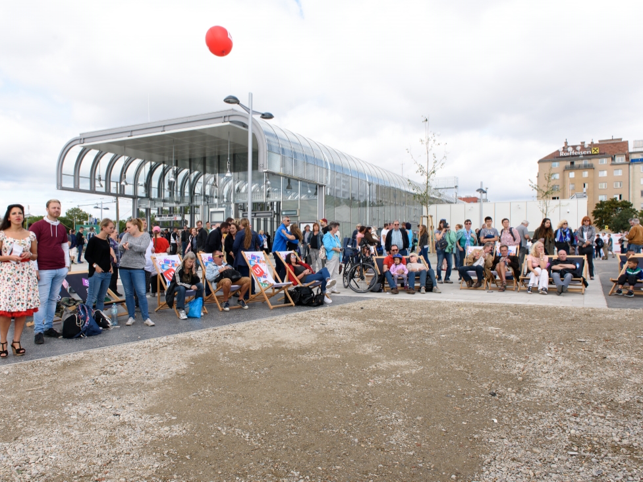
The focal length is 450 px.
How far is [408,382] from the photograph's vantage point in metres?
4.08

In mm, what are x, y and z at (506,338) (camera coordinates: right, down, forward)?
(2323, 1226, 5710)

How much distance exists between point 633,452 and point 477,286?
878 centimetres

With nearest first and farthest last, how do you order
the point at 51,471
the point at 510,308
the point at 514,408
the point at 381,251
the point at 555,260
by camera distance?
the point at 51,471
the point at 514,408
the point at 510,308
the point at 555,260
the point at 381,251

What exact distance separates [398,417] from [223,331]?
357 centimetres

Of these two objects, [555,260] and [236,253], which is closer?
[236,253]

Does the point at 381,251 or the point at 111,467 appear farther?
the point at 381,251

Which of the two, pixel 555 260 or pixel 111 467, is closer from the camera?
pixel 111 467

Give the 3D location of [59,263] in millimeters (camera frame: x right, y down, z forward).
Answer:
(-3465, 292, 5962)

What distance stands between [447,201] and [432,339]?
1733 inches

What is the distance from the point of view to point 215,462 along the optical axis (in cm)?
270

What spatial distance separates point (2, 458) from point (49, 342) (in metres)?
3.46

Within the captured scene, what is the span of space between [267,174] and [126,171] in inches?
431

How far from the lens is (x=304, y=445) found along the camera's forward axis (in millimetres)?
2921

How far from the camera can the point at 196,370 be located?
4479 millimetres

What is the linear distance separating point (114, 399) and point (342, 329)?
334cm

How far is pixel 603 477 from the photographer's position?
2.53 m

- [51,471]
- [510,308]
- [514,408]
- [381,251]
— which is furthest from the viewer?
[381,251]

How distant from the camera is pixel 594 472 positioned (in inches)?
102

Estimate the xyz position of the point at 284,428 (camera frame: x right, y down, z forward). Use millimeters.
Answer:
(-256, 1314, 3165)

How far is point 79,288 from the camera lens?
7619mm

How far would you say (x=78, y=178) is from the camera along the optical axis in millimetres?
26250

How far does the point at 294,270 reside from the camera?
9455mm
